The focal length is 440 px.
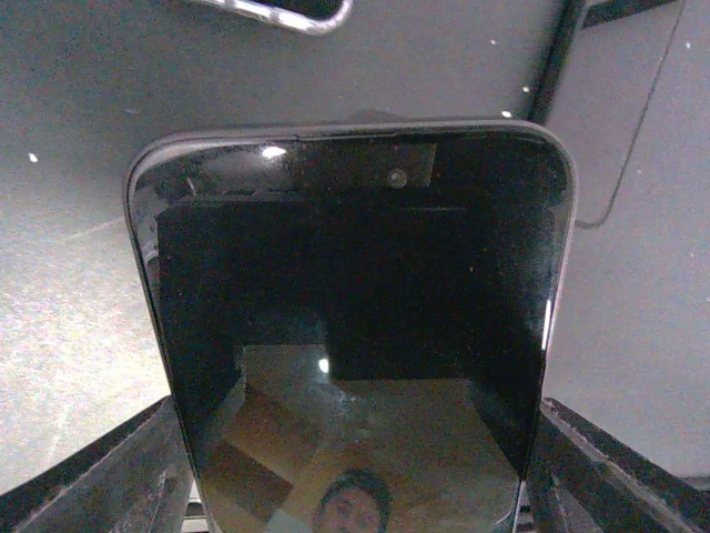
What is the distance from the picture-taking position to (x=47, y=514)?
0.052 metres

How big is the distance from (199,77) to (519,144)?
0.135 m

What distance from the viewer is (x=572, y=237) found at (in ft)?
0.892

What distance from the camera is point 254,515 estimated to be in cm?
9.7

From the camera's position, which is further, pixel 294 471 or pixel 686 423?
pixel 686 423

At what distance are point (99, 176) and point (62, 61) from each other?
0.038 meters

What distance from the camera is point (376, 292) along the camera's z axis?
0.079m

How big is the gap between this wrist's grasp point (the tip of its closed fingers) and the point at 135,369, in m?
0.124

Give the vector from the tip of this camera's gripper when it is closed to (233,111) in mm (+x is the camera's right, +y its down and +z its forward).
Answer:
(-49, -95, 75)

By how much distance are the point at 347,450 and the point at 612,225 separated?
0.268m

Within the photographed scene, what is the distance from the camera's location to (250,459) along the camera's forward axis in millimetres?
91

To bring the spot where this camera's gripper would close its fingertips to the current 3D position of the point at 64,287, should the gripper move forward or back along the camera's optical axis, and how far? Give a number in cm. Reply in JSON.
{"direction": "forward", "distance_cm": 6.5}

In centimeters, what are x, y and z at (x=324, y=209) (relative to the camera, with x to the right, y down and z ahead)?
(-0.5, -1.0, 7.3)

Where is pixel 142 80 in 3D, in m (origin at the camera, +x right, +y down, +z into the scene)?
(-0.077, -0.068, 0.155)

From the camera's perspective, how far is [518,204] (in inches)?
2.89

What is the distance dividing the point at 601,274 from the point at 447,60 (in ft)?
0.603

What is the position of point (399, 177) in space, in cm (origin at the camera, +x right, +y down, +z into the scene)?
(0.7, -1.5, 7.1)

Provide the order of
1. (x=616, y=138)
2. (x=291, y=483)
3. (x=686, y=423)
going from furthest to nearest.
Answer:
(x=686, y=423)
(x=616, y=138)
(x=291, y=483)

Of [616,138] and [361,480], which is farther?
[616,138]

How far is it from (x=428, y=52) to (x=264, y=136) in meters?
0.160

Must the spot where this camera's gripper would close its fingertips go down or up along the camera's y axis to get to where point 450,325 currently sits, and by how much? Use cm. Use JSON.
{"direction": "up", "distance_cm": 2.3}

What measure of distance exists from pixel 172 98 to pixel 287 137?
0.116m

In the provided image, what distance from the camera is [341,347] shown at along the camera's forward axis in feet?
0.272

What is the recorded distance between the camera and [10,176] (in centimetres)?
14.6

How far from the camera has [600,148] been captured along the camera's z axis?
9.80 inches

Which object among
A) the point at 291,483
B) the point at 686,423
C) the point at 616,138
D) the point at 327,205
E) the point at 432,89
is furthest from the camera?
the point at 686,423

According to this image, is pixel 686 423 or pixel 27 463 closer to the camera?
pixel 27 463
